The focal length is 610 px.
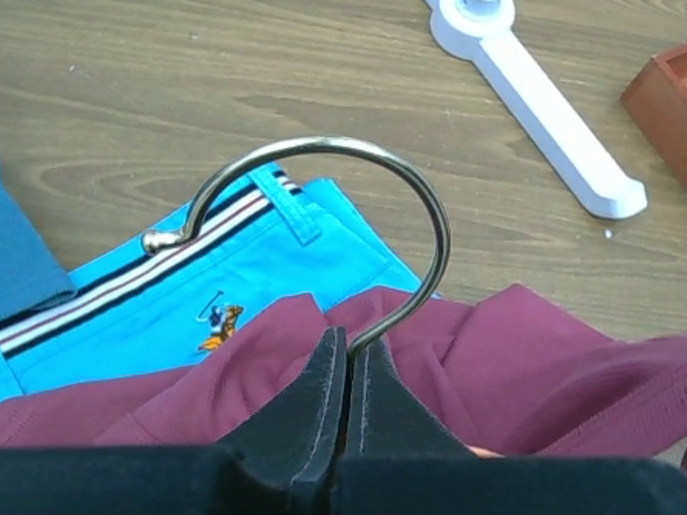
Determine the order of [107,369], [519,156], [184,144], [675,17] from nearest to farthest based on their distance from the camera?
[107,369], [184,144], [519,156], [675,17]

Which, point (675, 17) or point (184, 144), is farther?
point (675, 17)

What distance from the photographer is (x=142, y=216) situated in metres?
0.371

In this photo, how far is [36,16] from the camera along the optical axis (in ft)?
1.378

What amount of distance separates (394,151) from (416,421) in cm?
33.5

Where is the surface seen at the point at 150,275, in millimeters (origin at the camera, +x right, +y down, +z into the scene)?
(-100, 9, 322)

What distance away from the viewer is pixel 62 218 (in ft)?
1.198

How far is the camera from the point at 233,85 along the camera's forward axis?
0.416 meters

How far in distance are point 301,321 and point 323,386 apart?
0.611 ft

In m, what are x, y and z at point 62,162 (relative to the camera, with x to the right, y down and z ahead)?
(-0.171, -0.058, 0.379)

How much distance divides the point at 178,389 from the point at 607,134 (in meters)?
0.351

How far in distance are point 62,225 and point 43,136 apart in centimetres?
6.4

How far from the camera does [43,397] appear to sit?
0.272 m

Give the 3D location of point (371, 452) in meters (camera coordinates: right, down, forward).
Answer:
(0.004, 0.025, 0.075)

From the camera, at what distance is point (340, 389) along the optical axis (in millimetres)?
105

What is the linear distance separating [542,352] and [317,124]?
8.41 inches

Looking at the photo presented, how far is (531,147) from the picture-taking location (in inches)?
16.69

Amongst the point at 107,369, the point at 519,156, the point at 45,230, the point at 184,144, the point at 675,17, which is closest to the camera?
the point at 107,369

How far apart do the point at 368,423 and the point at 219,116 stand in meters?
0.348

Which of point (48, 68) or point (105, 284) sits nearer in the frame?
point (105, 284)

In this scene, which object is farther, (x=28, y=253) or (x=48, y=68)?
(x=48, y=68)

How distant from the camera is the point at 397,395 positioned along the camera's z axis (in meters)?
0.100

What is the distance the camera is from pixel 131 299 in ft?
1.035
